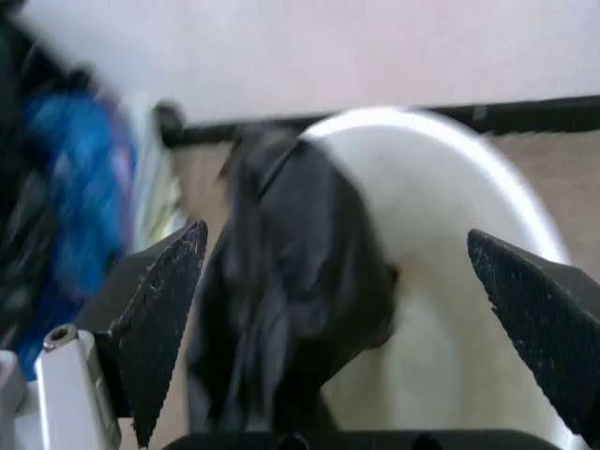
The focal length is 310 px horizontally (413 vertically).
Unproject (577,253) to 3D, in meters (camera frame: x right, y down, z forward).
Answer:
(0.385, 0.024, 0.409)

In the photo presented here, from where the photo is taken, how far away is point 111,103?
63.1cm

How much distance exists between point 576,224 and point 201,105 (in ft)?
2.159

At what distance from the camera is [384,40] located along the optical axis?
0.437 m

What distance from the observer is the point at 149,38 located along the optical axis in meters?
0.526

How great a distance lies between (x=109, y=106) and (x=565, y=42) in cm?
76.8

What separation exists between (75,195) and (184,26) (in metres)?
0.298

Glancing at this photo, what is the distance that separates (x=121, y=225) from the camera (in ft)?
1.858

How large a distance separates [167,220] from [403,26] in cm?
51.0

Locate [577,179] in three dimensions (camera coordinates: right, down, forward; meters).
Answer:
(0.409, -0.055, 0.436)

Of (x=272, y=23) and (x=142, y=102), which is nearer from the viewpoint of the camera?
(x=272, y=23)

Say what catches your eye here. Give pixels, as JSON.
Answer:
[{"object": "bin", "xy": [450, 281]}, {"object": "bag", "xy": [291, 281]}]

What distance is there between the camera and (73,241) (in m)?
0.536

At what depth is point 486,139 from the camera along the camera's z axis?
0.498m

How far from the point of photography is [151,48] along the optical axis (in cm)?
54.3

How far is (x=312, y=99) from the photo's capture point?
0.555 metres

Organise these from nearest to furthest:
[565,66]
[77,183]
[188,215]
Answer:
[565,66]
[77,183]
[188,215]

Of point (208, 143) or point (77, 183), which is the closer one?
point (77, 183)
